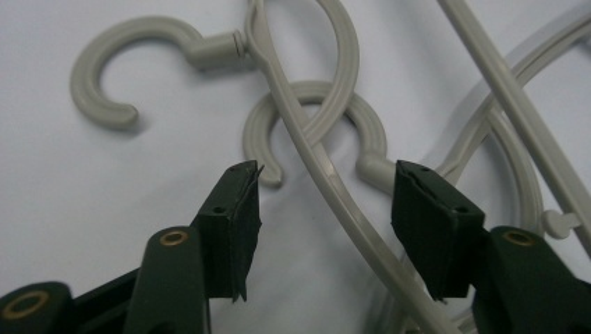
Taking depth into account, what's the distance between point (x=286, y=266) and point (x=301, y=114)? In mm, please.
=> 63 millimetres
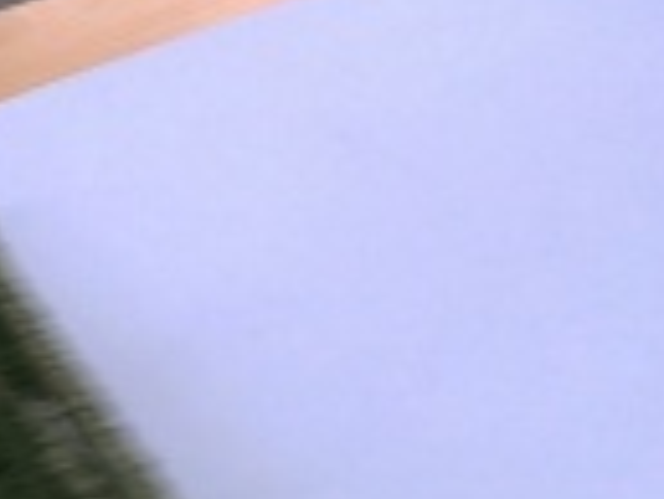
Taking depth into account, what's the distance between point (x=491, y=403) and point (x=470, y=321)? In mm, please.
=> 35 millimetres
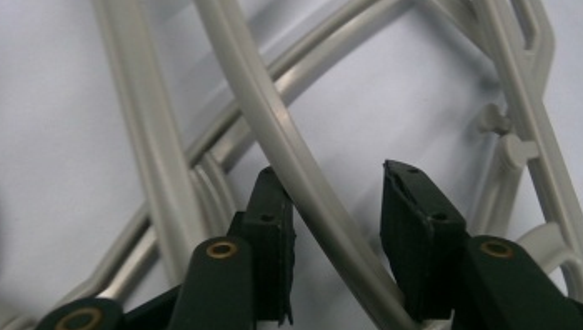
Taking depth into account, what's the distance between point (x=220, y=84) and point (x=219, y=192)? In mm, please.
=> 41 millimetres
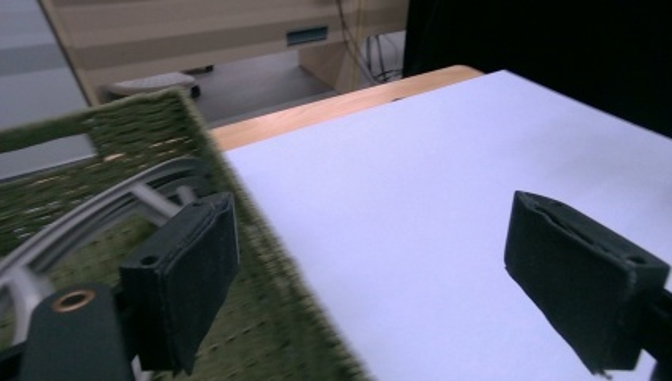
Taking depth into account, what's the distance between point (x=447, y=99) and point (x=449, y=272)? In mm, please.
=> 365 millimetres
